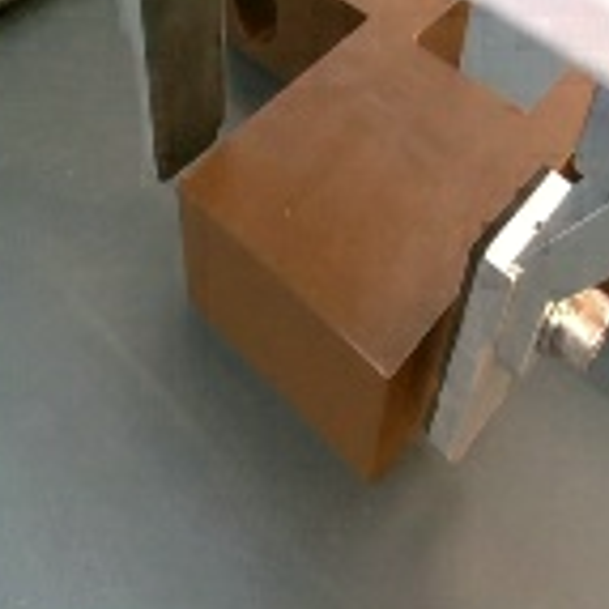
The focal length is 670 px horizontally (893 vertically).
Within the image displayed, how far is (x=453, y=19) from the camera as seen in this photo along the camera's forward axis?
196 millimetres

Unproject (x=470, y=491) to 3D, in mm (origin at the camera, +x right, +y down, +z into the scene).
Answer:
(36, 31, 147)

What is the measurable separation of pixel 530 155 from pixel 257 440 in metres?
0.079

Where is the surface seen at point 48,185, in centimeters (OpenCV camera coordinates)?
(-7.5, -2.6, 19.4)

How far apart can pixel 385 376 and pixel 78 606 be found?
0.070 m

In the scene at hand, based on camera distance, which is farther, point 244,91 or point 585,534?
point 244,91

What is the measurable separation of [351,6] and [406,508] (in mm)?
105

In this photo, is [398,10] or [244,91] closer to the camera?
[398,10]

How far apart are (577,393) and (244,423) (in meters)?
0.079

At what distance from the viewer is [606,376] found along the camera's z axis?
165 mm

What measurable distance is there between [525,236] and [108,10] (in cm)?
18.0

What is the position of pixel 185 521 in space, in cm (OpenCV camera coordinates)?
(-2.6, 3.5, 14.0)

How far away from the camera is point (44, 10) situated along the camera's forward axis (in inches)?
9.52

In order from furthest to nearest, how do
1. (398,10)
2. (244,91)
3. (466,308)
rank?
(244,91)
(398,10)
(466,308)

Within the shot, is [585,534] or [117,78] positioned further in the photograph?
[117,78]

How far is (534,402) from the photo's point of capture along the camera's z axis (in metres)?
0.160

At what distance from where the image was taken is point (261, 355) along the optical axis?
0.512ft

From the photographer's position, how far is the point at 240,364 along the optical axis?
163 mm

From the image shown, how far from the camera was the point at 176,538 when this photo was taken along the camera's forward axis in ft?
0.451

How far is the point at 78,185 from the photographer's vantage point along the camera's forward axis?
0.194 metres

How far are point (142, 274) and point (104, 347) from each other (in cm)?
2.0

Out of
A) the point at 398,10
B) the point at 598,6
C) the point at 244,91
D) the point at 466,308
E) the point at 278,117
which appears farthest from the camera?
the point at 244,91

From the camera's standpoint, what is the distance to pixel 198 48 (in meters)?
0.165
